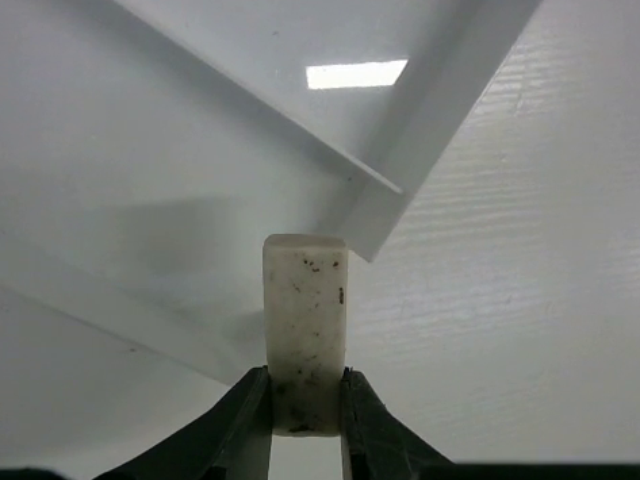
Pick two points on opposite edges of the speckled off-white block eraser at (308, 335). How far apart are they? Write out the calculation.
Physical size ≈ 2.0 cm
Edges: (265, 335), (344, 335)
Size in the image = 344 - 265 = 79 px
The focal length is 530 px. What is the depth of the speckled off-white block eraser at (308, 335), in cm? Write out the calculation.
Distance from the camera = focal length × physical size / size in the image = 530 × 2.0 / 79 = 13.4 cm
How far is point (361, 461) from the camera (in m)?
0.084
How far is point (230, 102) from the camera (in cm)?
16.9
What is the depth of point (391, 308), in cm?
21.9
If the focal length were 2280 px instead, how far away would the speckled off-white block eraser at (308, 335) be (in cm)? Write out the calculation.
Distance from the camera = focal length × physical size / size in the image = 2280 × 2.0 / 79 = 57.7 cm
